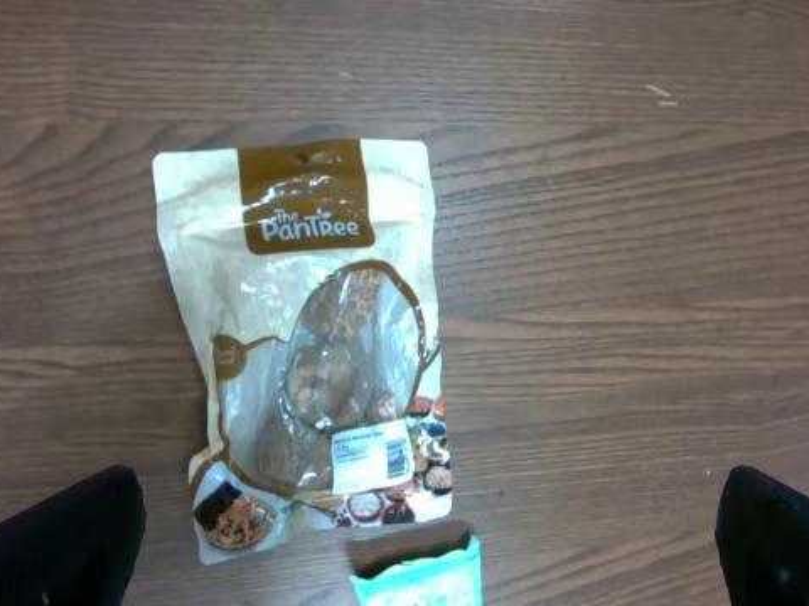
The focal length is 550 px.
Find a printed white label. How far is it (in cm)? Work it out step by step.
Pixel: (373, 448)
Edge pixels: (332, 464), (410, 450)
Apparent size = √((410 − 332)² + (464 − 450)²) = 79 px
Actual size ≈ 4.6 cm
Depth = focal length × actual size / apparent size = 550 × 4.6 / 79 = 32.0 cm
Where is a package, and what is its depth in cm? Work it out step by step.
Pixel: (297, 221)
Edge pixels: (290, 147), (323, 526)
Apparent size = √((323 − 290)² + (526 − 147)²) = 380 px
Actual size ≈ 21.6 cm
Depth = focal length × actual size / apparent size = 550 × 21.6 / 380 = 31.3 cm
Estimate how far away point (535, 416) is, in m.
0.359
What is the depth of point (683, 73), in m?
0.372
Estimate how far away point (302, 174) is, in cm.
30.2
